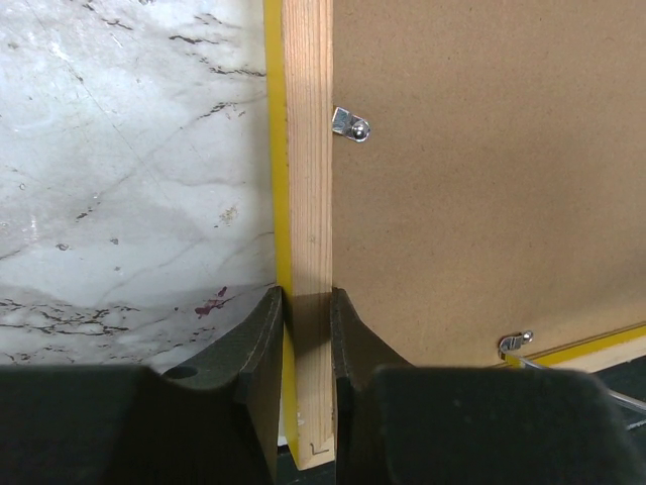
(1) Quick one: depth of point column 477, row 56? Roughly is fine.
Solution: Close to 15 centimetres.
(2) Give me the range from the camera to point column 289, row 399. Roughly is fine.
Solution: Approximately 16 centimetres.
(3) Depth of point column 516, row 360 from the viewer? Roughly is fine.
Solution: Somewhere near 21 centimetres.
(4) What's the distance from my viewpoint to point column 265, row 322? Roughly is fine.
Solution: Estimated at 11 centimetres.
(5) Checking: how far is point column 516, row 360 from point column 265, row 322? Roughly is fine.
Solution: Estimated: 16 centimetres.
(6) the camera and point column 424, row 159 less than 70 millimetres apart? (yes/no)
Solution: No.
